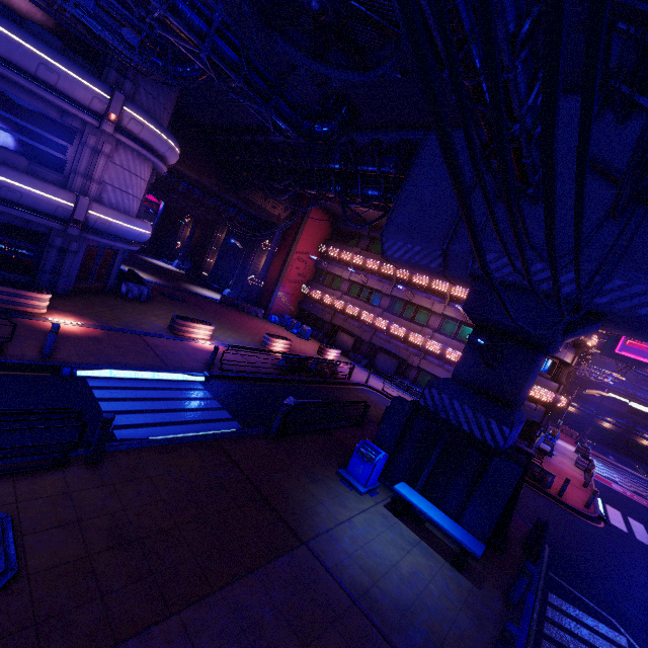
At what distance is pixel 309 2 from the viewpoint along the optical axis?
8.04 meters

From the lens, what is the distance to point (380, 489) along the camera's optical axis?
33.5 ft

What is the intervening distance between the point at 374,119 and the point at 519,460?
1427 cm

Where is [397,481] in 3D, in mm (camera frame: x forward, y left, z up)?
(10461, -2370, -5083)

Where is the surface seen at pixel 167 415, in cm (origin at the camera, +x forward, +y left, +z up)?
(971, 469, -275)

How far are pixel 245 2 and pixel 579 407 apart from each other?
7093 cm

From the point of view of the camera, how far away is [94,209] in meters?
14.5

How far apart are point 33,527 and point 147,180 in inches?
695

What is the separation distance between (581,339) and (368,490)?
20159 millimetres

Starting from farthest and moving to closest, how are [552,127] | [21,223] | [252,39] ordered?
1. [21,223]
2. [252,39]
3. [552,127]

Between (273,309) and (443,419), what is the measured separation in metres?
25.2

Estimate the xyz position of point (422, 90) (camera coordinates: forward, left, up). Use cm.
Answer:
(74, -23, 53)

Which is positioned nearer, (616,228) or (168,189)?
(616,228)

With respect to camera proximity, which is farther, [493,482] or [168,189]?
[168,189]

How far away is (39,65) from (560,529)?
88.6ft

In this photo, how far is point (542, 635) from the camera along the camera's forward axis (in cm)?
737

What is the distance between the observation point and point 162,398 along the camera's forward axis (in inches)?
415

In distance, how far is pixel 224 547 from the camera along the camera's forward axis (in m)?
6.00

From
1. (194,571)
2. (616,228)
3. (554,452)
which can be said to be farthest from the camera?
(554,452)

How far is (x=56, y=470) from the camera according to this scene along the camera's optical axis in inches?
241

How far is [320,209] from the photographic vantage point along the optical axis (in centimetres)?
3294

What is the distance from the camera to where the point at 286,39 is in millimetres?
10086

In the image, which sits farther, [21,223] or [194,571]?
[21,223]
